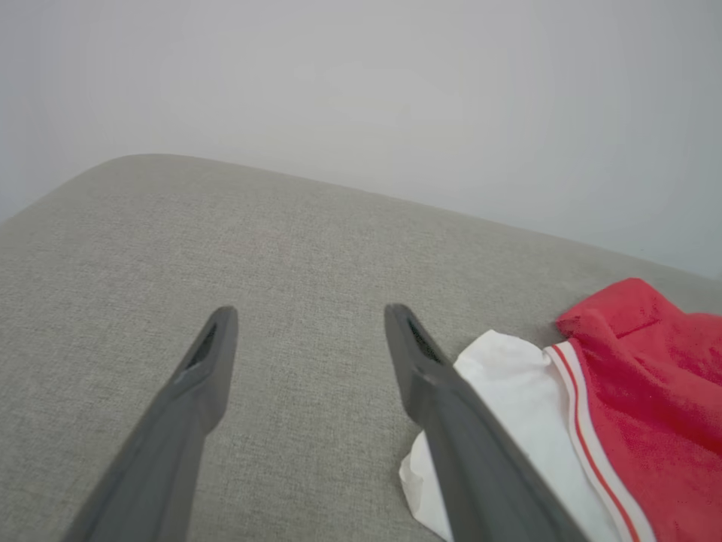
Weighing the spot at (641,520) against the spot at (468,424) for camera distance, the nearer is the spot at (468,424).
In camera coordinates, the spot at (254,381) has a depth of 0.208 m.
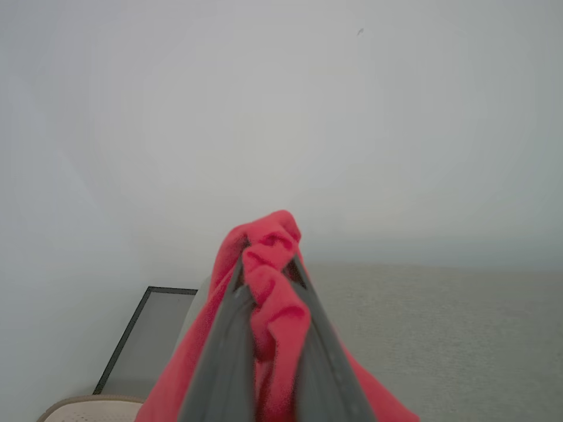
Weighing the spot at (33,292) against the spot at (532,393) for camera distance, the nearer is the spot at (532,393).
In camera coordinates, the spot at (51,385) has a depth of 0.605 m.
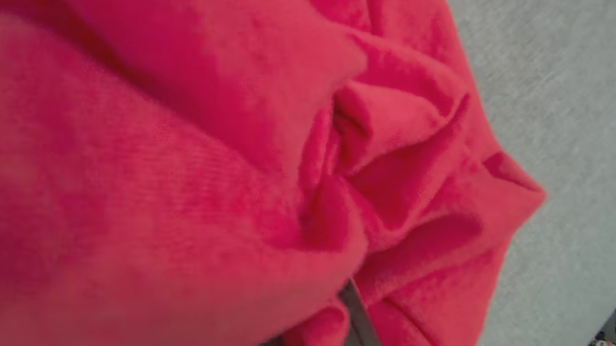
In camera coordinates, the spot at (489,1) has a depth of 0.120 m.
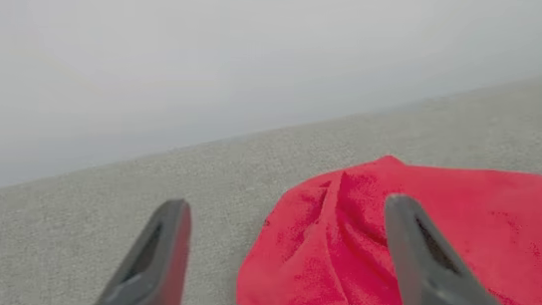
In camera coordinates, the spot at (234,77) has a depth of 0.534 m.
